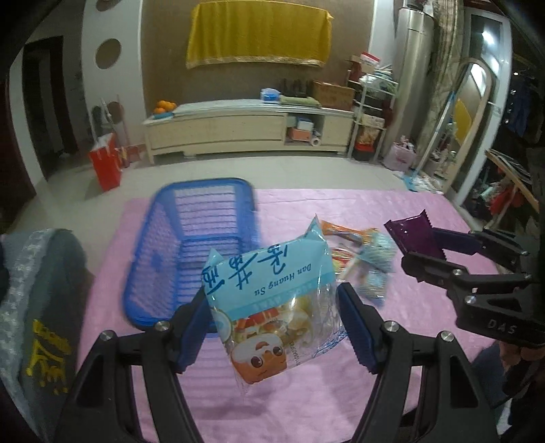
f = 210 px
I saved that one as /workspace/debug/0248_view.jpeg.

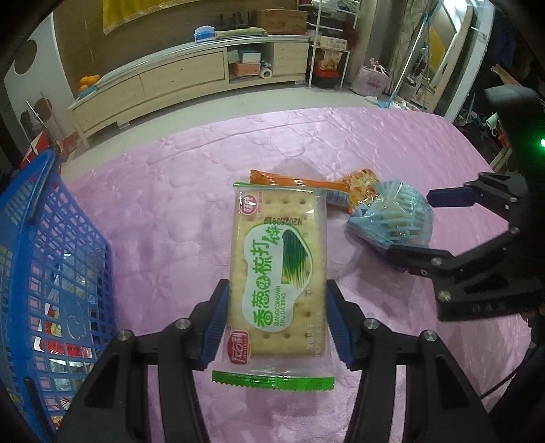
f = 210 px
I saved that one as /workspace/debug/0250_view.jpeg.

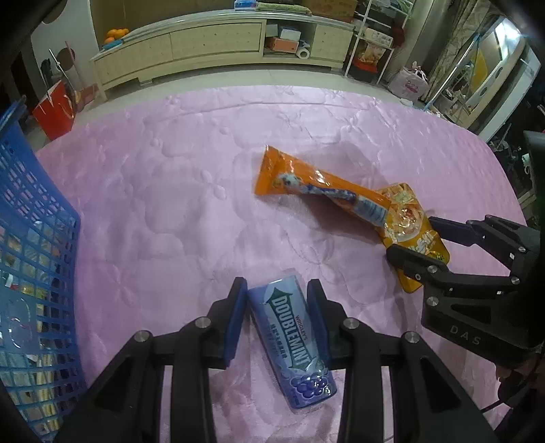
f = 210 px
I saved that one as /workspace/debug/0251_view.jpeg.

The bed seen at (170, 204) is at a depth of 15.2 centimetres.
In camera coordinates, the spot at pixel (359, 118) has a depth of 20.7 centimetres.
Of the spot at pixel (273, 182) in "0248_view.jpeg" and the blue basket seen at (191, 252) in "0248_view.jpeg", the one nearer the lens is the blue basket seen at (191, 252) in "0248_view.jpeg".
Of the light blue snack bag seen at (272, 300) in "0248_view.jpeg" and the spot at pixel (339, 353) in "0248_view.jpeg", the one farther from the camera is the spot at pixel (339, 353) in "0248_view.jpeg".
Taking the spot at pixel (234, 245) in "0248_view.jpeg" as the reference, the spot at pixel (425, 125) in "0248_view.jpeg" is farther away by 97.3 centimetres.
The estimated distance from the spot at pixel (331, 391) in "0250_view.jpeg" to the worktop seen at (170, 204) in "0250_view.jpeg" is 25.5 centimetres.
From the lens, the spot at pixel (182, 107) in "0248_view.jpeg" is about 133.9 centimetres away.
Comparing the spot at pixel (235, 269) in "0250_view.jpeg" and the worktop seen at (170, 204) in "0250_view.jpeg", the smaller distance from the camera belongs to the spot at pixel (235, 269) in "0250_view.jpeg".
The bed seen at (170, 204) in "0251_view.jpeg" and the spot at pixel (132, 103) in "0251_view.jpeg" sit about 117.2 centimetres from each other.
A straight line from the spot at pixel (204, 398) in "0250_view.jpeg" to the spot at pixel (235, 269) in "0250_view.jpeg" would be 13.1 centimetres long.
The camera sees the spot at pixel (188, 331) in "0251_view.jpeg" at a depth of 6.7 centimetres.
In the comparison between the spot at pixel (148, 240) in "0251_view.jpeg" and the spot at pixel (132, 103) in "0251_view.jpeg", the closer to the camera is the spot at pixel (148, 240) in "0251_view.jpeg".
